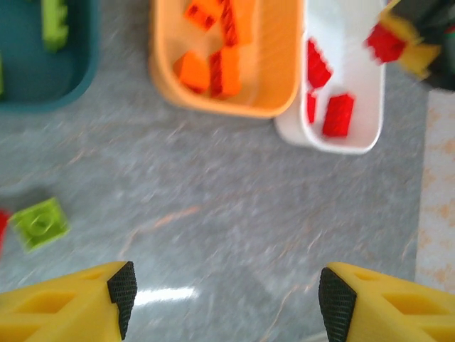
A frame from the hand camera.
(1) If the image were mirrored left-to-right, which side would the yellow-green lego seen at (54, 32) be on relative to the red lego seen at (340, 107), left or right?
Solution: right
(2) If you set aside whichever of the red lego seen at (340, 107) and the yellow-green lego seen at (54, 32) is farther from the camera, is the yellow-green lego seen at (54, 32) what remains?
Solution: yes
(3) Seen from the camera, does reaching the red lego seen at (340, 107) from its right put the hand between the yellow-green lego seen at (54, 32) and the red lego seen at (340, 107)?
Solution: no
